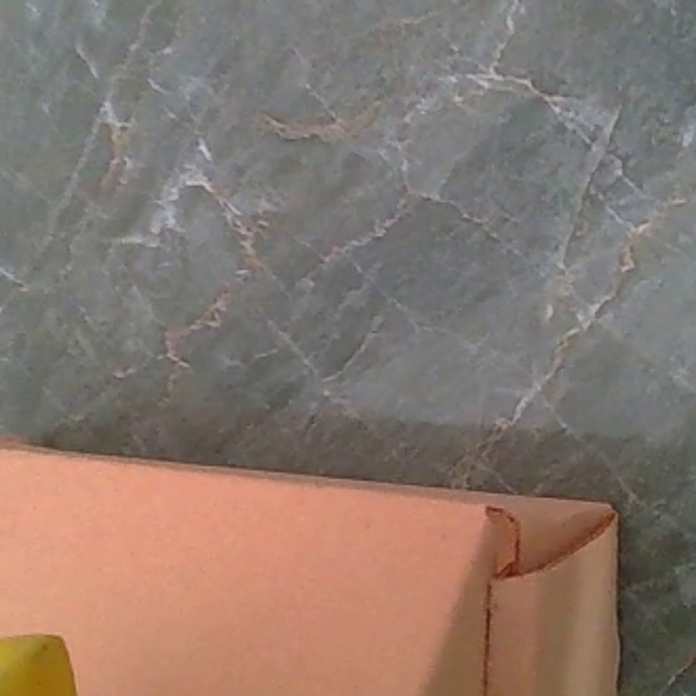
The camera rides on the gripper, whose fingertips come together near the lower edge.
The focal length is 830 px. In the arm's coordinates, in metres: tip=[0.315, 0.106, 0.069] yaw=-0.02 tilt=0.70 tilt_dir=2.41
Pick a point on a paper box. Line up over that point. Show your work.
Paper box: at (334, 673)
Going straight down, the gripper lands at: (425, 650)
Gap right in the image ≈ -0.011 m
Gap up in the image ≈ -0.004 m
Image right, in the arm's axes = (cos(yaw), sin(yaw)) = (cos(-0.02), sin(-0.02)) = (1.000, -0.020)
Image up, in the arm's axes = (-sin(yaw), cos(yaw)) = (0.020, 1.000)
Move = gap right × image right + gap up × image up = -0.011 × (1.000, -0.020) + (-0.004) × (0.020, 1.000) = (-0.011, -0.004) m
Target = tip + move = (0.315, 0.106) + (-0.011, -0.004) = (0.304, 0.102) m
Length of the move = √((-0.011)² + (-0.004)²) = 0.012 m
Lined up already (within 0.02 m)? 0.012 < 0.02, so yes
